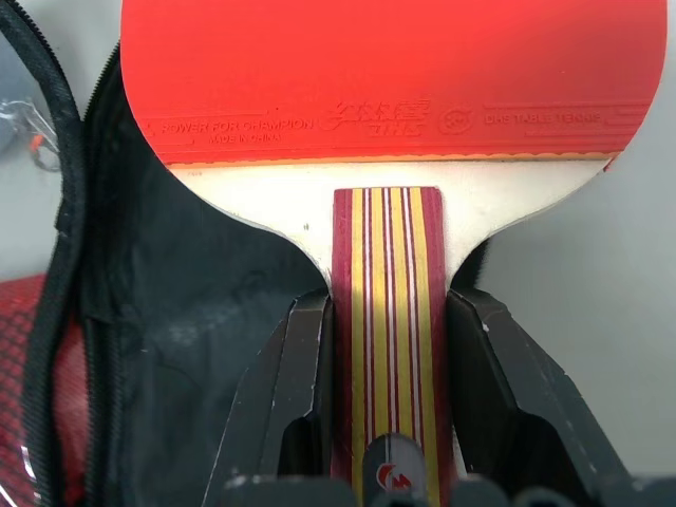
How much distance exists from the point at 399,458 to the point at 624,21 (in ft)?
0.349

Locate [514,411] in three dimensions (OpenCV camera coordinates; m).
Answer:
(0.026, 0.023, 0.060)

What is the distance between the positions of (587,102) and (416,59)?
0.134ft

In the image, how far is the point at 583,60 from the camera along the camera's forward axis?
0.095 m

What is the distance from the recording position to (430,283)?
0.287ft

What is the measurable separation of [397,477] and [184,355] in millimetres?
108

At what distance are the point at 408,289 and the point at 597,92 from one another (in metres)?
0.065

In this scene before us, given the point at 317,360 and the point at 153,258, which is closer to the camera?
the point at 317,360

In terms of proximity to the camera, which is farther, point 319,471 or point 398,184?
point 398,184

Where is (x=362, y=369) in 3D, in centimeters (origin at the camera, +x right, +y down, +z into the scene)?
(0.6, 2.3, 8.2)

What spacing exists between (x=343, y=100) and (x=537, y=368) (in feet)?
0.235

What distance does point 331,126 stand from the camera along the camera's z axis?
0.101 m

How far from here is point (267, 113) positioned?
0.337 feet

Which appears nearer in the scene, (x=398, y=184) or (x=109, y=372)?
(x=398, y=184)

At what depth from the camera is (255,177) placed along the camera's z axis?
10.4cm

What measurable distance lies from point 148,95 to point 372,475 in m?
0.101

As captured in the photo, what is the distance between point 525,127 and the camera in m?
0.097

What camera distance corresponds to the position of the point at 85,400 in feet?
0.516

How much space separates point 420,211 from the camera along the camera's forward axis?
0.311ft

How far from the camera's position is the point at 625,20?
0.093 metres

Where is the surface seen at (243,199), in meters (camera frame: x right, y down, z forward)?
(-0.022, -0.013, 0.103)

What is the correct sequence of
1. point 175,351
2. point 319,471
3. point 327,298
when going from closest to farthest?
point 319,471 → point 327,298 → point 175,351

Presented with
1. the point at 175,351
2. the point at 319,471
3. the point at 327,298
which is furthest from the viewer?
the point at 175,351
